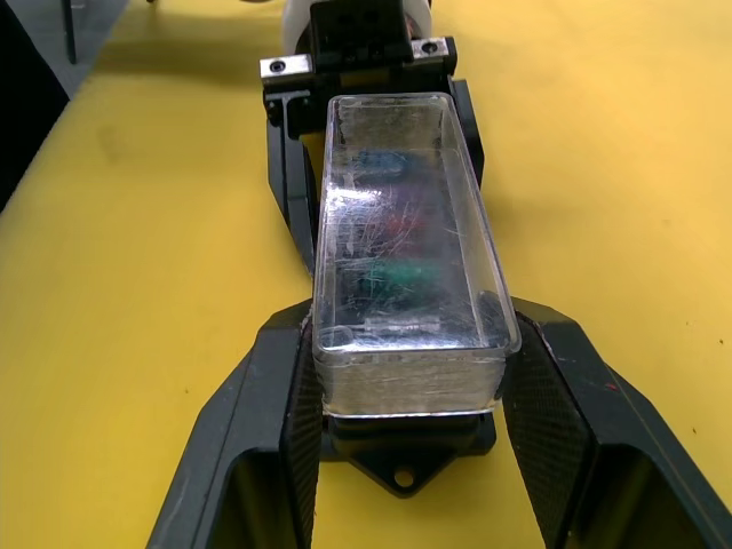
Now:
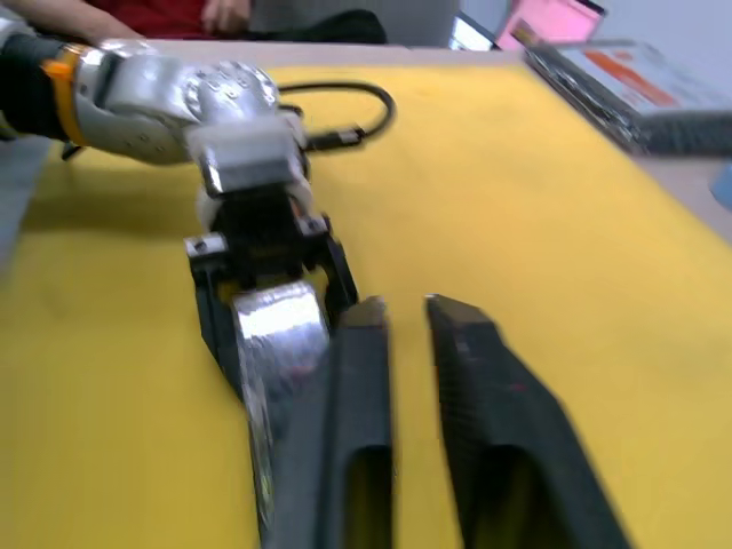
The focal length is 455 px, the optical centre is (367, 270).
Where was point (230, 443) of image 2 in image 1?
hidden
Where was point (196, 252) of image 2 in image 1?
[270, 73]
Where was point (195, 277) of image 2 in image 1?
[267, 108]
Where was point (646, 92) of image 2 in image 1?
out of view
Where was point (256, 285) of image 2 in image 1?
hidden
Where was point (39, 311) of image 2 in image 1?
[96, 153]
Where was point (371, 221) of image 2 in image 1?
[508, 80]
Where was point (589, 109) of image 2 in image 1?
out of view
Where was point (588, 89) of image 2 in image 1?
out of view
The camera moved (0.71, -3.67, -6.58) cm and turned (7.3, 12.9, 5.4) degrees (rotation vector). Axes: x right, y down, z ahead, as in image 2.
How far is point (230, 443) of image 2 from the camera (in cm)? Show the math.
Same point in image 1: hidden, so can't triangulate
Depth by eye ≈ 20.2 cm
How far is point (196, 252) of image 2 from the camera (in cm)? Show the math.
Same point in image 1: (270, 73)
Lens distortion: small
Corrected for the turn = (270, 73) rotated by (-7.3, -12.9, -5.4) degrees = (146, 141)
Disparity in y = 141 - 252 = -111 px
Pixels from centre = 141 - 270 = -129 px
Depth = (focal length · move down - pixels from centre · move ahead) / disparity = (455 · (-3.67) - (-129) · (-6.58)) / (-111) = (-1669.85 - 848.82) / (-111) = -2518.67 / (-111) = 22.7 cm
